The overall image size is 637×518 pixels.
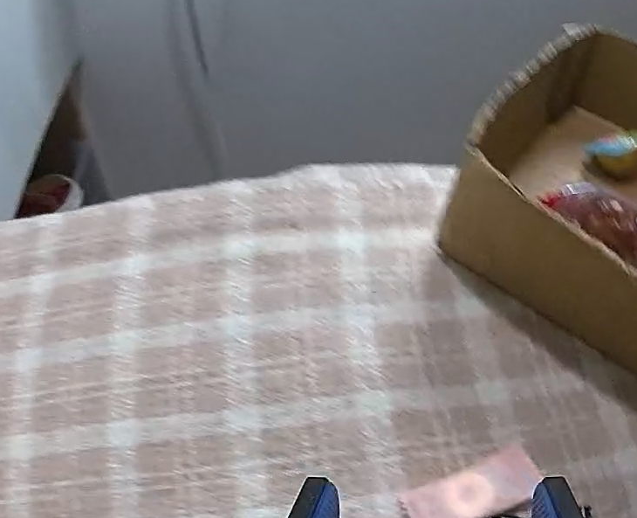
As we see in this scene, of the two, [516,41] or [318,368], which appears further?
[516,41]

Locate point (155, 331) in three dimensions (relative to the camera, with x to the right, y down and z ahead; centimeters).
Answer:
(-6.7, 2.7, 21.2)

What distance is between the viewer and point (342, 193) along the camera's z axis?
253 millimetres

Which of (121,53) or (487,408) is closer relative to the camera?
(487,408)

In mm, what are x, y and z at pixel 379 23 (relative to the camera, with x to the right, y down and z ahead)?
(59, -285, 601)

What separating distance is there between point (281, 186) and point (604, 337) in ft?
0.522

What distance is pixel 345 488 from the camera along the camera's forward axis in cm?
17.4

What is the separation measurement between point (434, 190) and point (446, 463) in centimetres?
13.3

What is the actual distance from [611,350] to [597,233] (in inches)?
2.25

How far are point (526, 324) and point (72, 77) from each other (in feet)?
2.005

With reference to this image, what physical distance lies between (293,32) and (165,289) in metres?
0.475

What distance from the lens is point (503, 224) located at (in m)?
0.189

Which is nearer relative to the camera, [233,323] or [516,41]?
[233,323]

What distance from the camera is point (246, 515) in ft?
0.555

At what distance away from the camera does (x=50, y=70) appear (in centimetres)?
50.1

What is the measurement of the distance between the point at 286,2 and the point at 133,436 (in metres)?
0.526

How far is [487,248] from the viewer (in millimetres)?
206

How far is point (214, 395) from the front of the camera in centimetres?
19.6

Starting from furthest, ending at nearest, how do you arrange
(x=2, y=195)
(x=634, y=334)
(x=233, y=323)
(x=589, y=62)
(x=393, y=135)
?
1. (x=393, y=135)
2. (x=2, y=195)
3. (x=589, y=62)
4. (x=233, y=323)
5. (x=634, y=334)

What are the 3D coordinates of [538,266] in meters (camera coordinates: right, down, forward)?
(0.082, 0.002, 0.190)

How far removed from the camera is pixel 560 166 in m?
0.264

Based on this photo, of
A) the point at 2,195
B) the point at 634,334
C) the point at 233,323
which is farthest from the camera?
the point at 2,195

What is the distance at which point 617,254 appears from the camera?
0.169 meters
